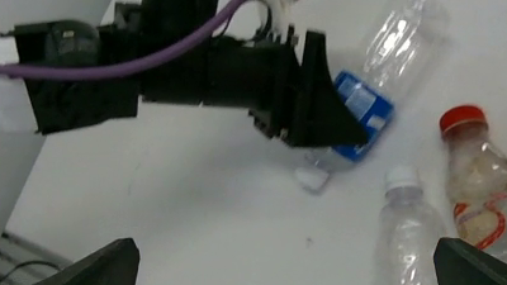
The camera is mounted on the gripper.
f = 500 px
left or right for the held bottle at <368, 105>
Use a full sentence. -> In the photo, the held bottle at <368, 105> is found to the right of the gripper.
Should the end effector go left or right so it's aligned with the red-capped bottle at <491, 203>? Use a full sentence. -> The red-capped bottle at <491, 203> lies to the gripper's right.
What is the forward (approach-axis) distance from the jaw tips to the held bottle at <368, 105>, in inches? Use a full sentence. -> Along the tool axis, the held bottle at <368, 105> sits beyond the tool tip by 10.4 inches.
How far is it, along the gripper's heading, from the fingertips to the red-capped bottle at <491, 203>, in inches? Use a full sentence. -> Along where the gripper points, the separation between its tips and the red-capped bottle at <491, 203> is 5.9 inches.
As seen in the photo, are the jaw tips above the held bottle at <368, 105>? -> No.
